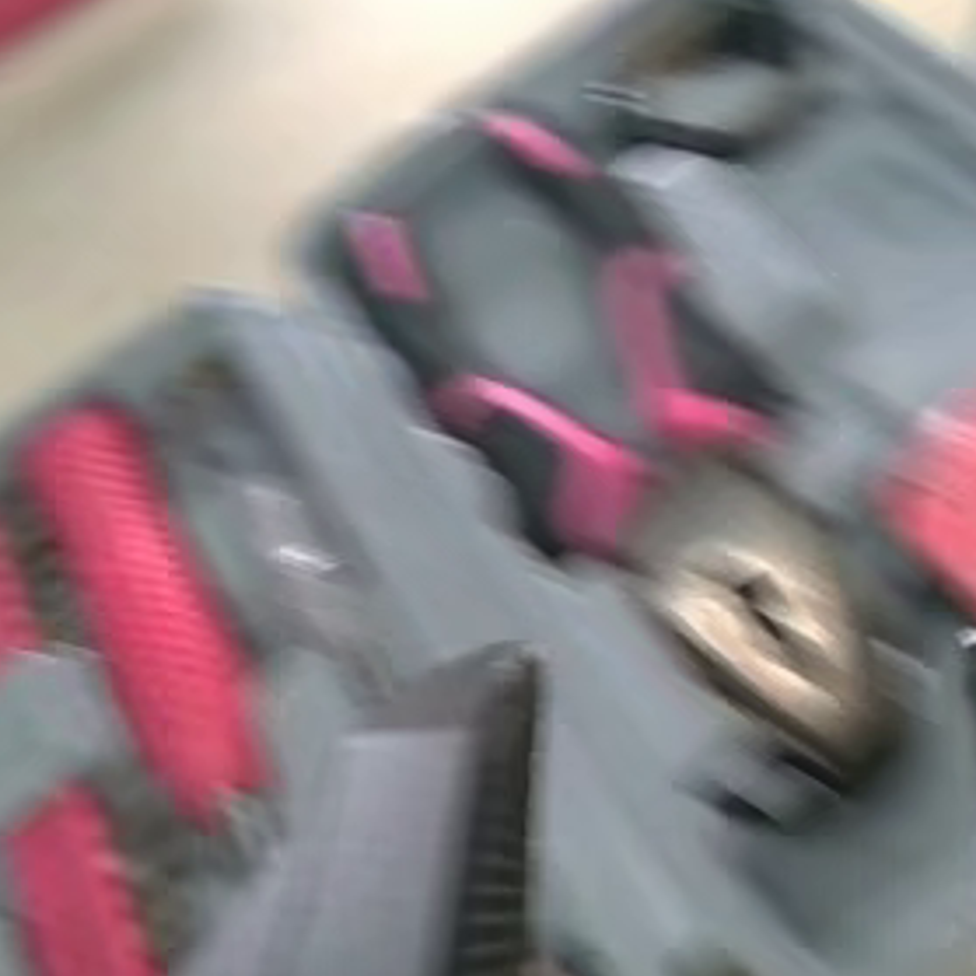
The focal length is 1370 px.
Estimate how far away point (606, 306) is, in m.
0.253
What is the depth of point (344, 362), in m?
0.259
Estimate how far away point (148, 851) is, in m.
0.220
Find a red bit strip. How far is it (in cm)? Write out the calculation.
Position in the image: (145, 599)
Opposite edges: (93, 636), (208, 584)
Size in the image = sqrt((208 - 93)**2 + (636 - 584)**2) = 126 px
Physical size ~ 2.3 cm
Distance = focal length * physical size / size in the image = 1370 * 2.3 / 126 = 25.0 cm
